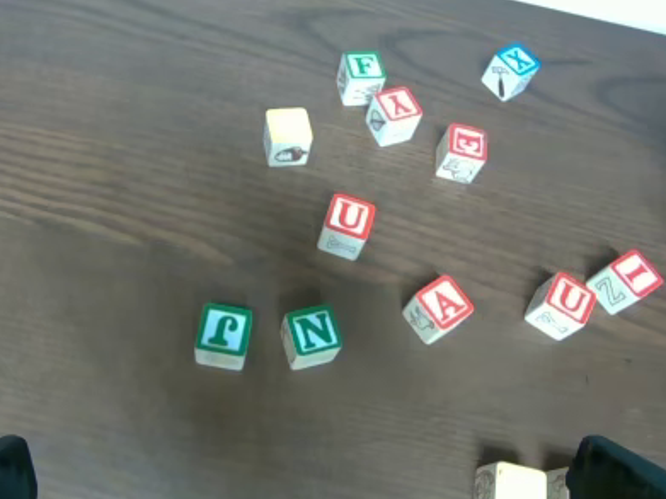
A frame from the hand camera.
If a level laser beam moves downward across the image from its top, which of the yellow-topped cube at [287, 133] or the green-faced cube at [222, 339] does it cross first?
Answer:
the yellow-topped cube
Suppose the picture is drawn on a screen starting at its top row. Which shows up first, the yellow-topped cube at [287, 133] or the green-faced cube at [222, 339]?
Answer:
the yellow-topped cube
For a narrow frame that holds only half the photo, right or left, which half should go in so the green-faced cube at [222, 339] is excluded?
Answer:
right
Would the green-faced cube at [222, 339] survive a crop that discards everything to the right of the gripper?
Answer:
yes
